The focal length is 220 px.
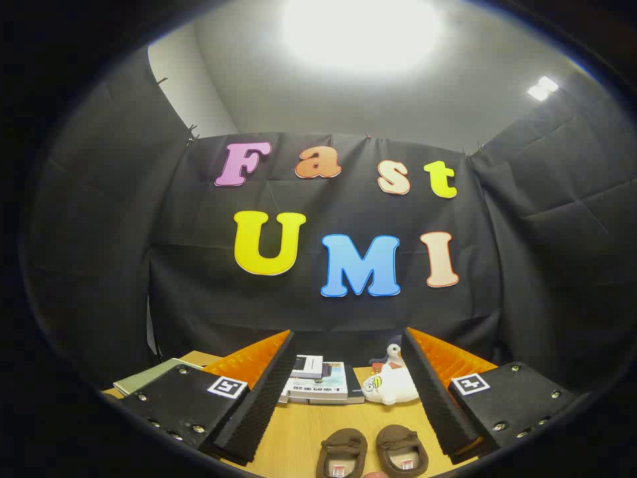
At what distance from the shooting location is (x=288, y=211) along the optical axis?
1.007 meters

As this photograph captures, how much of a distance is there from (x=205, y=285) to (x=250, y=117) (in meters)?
2.497

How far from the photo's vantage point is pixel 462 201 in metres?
0.967

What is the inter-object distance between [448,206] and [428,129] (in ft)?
6.032

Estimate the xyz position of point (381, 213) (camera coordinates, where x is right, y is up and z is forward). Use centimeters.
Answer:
(29.2, 14.0, 98.7)

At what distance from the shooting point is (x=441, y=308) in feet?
2.716

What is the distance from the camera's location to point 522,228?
677mm

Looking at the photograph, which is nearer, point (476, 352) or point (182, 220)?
point (476, 352)

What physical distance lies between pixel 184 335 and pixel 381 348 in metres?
0.941

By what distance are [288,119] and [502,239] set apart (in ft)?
8.689

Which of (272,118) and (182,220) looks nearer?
(182,220)

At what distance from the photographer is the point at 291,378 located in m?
0.513

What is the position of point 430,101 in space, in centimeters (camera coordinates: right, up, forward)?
(112.7, 175.1, 168.1)

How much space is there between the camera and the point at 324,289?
0.900 m

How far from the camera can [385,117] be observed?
2.077 meters

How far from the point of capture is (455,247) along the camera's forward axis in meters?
0.908

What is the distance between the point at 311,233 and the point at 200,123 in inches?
73.04

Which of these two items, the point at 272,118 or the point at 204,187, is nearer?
the point at 204,187

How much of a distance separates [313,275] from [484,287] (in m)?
0.820

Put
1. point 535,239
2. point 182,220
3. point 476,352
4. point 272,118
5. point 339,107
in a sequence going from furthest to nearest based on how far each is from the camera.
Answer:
point 272,118, point 339,107, point 182,220, point 476,352, point 535,239

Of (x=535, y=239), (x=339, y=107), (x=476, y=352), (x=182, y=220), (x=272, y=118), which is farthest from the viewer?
(x=272, y=118)

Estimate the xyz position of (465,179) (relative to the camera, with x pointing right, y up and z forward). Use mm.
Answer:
(829, 410, 1006)

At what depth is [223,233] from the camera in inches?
38.19
